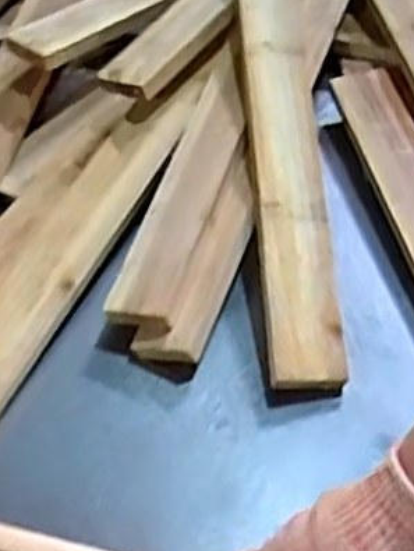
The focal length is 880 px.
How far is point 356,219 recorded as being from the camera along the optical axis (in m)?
0.841

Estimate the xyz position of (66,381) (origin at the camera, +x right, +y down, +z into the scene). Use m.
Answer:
(-0.119, 0.090, 0.755)

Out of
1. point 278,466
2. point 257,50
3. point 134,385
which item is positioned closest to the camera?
point 278,466

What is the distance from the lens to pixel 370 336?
753mm

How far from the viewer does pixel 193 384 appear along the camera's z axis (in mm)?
738

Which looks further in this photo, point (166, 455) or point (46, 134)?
point (46, 134)

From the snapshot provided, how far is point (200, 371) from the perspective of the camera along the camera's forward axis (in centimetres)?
74.0

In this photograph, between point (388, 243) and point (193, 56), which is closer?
point (388, 243)

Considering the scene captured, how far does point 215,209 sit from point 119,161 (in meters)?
0.133

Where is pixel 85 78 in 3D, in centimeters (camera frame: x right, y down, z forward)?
(-14.0, -22.9, 103.7)

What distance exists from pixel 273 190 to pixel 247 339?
0.134m

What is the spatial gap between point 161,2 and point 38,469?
53.6cm

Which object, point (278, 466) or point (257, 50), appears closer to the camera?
point (278, 466)

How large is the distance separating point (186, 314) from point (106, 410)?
0.103 m

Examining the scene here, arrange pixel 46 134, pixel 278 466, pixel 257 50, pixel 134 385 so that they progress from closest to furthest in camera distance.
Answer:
pixel 278 466, pixel 134 385, pixel 257 50, pixel 46 134

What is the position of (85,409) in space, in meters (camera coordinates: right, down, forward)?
(-0.100, 0.111, 0.738)

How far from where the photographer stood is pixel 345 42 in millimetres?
975

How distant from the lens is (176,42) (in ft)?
2.920

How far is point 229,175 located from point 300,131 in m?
0.078

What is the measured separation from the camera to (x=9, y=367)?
745 millimetres

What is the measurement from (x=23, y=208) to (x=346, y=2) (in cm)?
41.3

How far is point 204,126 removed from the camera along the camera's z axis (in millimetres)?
884

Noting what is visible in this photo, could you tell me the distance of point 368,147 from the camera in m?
0.869
